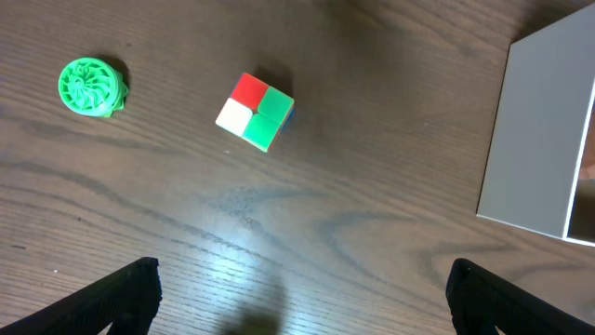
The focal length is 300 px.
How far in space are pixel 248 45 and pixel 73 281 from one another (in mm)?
290

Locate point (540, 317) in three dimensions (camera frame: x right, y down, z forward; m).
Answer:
(0.048, 0.030, 0.060)

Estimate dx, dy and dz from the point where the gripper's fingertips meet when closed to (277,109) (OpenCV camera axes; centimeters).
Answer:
(-1.8, -8.3, 15.7)

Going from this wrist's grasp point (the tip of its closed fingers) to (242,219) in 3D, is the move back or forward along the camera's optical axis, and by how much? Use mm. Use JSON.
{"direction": "forward", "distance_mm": 208}

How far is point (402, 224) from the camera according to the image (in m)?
0.32

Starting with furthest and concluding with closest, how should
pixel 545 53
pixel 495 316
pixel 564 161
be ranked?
pixel 545 53 > pixel 564 161 > pixel 495 316

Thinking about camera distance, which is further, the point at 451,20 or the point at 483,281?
the point at 451,20

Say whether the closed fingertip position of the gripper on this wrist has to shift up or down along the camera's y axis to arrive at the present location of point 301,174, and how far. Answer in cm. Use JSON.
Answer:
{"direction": "up", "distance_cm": 2.7}

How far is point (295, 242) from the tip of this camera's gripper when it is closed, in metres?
0.22

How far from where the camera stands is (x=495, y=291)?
7.3cm

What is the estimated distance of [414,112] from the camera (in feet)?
1.03

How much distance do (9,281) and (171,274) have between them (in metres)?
0.15

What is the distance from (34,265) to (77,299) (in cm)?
31.4

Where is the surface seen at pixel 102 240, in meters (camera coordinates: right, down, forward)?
(-0.195, 0.071, 0.294)

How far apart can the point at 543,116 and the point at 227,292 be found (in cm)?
33.3

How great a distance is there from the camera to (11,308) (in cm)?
29.0

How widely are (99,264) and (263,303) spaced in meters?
0.17

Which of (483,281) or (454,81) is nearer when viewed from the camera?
(483,281)

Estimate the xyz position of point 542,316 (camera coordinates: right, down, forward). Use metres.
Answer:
(0.049, 0.030, 0.060)

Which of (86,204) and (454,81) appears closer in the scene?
(86,204)

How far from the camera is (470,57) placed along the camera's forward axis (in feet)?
1.04

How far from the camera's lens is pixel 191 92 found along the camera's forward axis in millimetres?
296

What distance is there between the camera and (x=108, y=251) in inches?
11.61

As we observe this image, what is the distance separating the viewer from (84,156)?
0.954 feet

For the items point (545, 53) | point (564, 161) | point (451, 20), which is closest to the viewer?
point (564, 161)

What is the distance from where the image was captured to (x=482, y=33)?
316 mm

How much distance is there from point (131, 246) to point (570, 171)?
0.38 m
